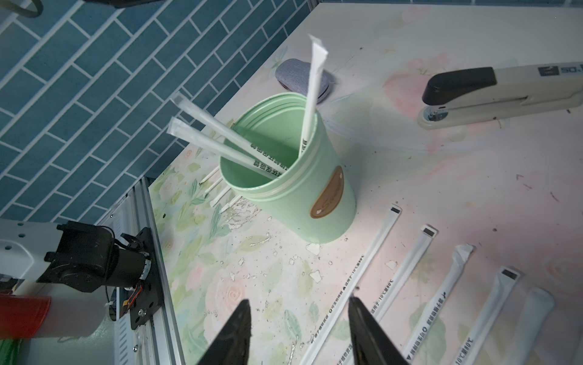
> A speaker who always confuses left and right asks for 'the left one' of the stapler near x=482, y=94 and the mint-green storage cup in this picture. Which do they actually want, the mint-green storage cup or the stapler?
The stapler
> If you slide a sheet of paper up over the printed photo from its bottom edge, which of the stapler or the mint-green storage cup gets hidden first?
The mint-green storage cup
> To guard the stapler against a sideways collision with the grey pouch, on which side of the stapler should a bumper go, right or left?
Left
